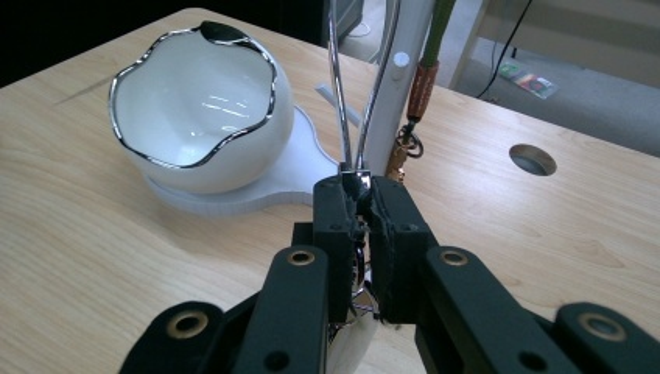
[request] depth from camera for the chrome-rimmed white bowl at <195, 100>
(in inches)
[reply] around 11.8 in
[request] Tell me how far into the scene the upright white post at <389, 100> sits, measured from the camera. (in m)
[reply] around 0.214 m
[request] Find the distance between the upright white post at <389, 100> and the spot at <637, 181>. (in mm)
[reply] around 324 mm
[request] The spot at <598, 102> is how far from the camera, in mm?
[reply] around 1742 mm
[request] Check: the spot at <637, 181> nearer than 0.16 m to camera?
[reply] no
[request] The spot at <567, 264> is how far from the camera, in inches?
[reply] around 11.0 in
